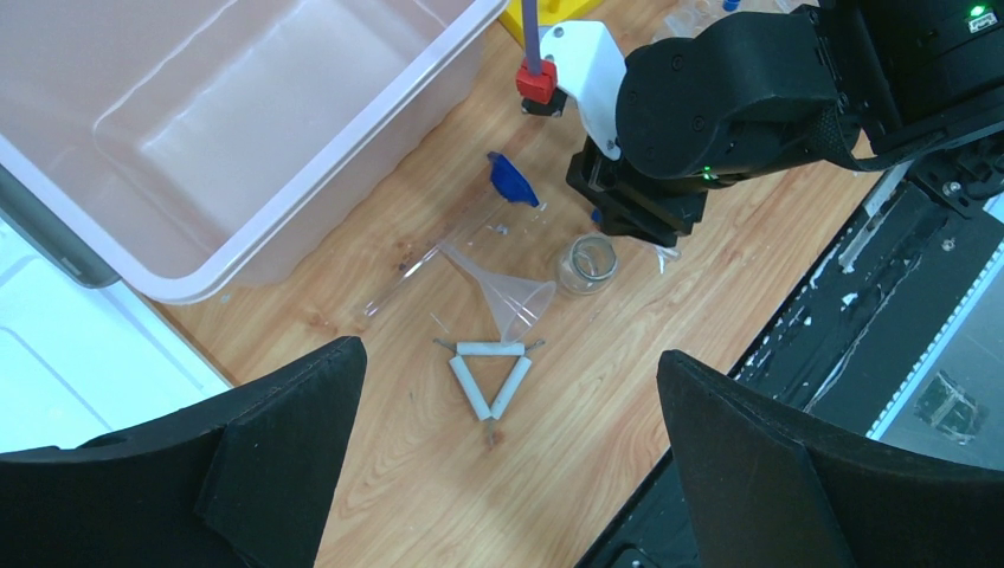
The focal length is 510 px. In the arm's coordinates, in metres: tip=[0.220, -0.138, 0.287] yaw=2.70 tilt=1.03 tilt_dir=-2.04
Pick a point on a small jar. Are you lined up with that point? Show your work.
Small jar: at (587, 260)
Going straight down, the gripper lands at: (497, 363)
Gap right in the image ≈ 0.063 m
Gap up in the image ≈ 0.073 m
Image right, in the arm's axes = (cos(yaw), sin(yaw)) = (cos(2.70), sin(2.70)) = (-0.904, 0.427)
Image up, in the arm's axes = (-sin(yaw), cos(yaw)) = (-0.427, -0.904)
Move = gap right · image right + gap up · image up = 0.063 · (-0.904, 0.427) + 0.073 · (-0.427, -0.904) = (-0.088, -0.039) m
New position = tip + move = (0.220, -0.138) + (-0.088, -0.039) = (0.132, -0.177) m
Length of the move = √((-0.088)² + (-0.039)²) = 0.096 m
Lined up (within 0.02 m)? 0.096 ≥ 0.02, so no
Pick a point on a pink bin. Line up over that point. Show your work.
Pink bin: at (211, 118)
Going straight down, the gripper lands at: (497, 363)
Gap right in the image ≈ -0.244 m
Gap up in the image ≈ 0.199 m
Image right, in the arm's axes = (cos(yaw), sin(yaw)) = (cos(2.70), sin(2.70)) = (-0.904, 0.427)
Image up, in the arm's axes = (-sin(yaw), cos(yaw)) = (-0.427, -0.904)
Move = gap right · image right + gap up · image up = -0.244 · (-0.904, 0.427) + 0.199 · (-0.427, -0.904) = (0.136, -0.284) m
New position = tip + move = (0.220, -0.138) + (0.136, -0.284) = (0.356, -0.422) m
Length of the move = √(0.136² + (-0.284)²) = 0.315 m
Lined up before moving (within 0.02 m)? 0.315 ≥ 0.02, so no
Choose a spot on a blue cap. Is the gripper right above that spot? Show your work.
Blue cap: at (510, 184)
Going straight down, the gripper lands at: (497, 363)
Gap right in the image ≈ 0.007 m
Gap up in the image ≈ 0.137 m
Image right, in the arm's axes = (cos(yaw), sin(yaw)) = (cos(2.70), sin(2.70)) = (-0.904, 0.427)
Image up, in the arm's axes = (-sin(yaw), cos(yaw)) = (-0.427, -0.904)
Move = gap right · image right + gap up · image up = 0.007 · (-0.904, 0.427) + 0.137 · (-0.427, -0.904) = (-0.065, -0.121) m
New position = tip + move = (0.220, -0.138) + (-0.065, -0.121) = (0.155, -0.259) m
Length of the move = √((-0.065)² + (-0.121)²) = 0.137 m
Lined up (within 0.02 m)? 0.137 ≥ 0.02, so no
